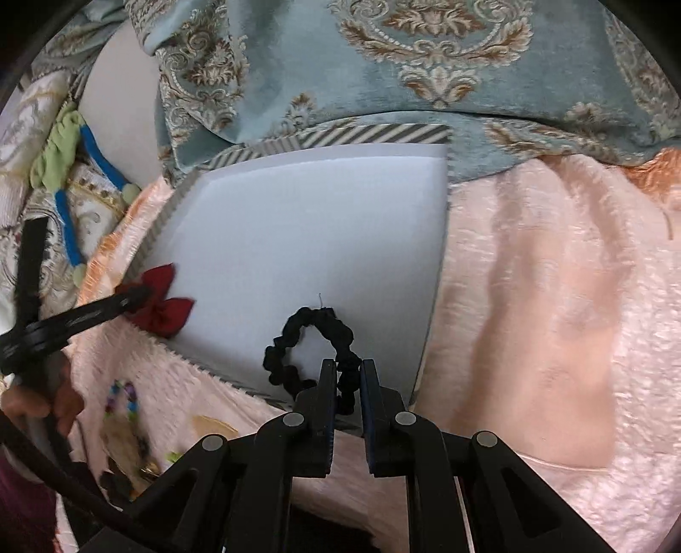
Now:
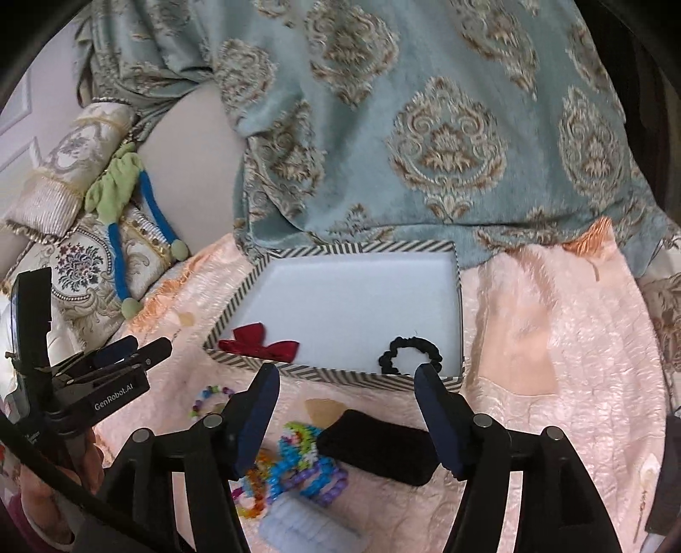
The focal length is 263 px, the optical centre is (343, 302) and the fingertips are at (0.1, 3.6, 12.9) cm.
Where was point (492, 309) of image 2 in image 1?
[525, 264]
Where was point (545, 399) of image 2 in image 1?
[587, 477]
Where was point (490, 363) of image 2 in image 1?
[513, 388]
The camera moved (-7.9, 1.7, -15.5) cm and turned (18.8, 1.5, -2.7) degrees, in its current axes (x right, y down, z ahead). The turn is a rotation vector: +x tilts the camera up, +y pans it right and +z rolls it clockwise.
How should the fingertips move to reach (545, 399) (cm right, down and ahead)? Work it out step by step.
Same point in image 1: (587, 477)
Lens distortion: too large to triangulate
Estimated depth ≈ 19.2 cm
Right of the camera ≈ 20.3 cm
Down from the camera ≈ 9.8 cm
Offset = (right, down, depth) - fingertips = (20.3, 9.8, 19.2) - (0.1, 3.6, 12.9) = (20.2, 6.2, 6.3) cm
Between the fingers? no
